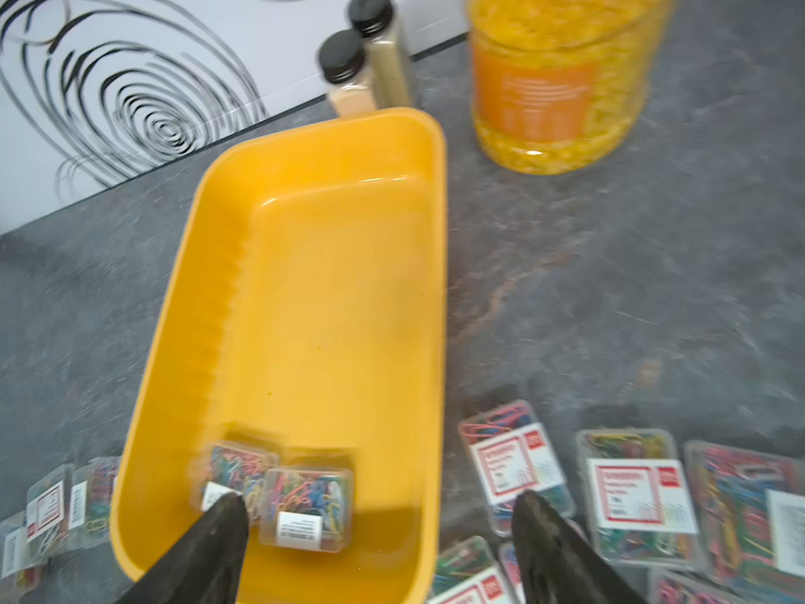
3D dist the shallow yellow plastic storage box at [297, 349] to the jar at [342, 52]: 10 inches
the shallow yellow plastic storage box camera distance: 13 inches
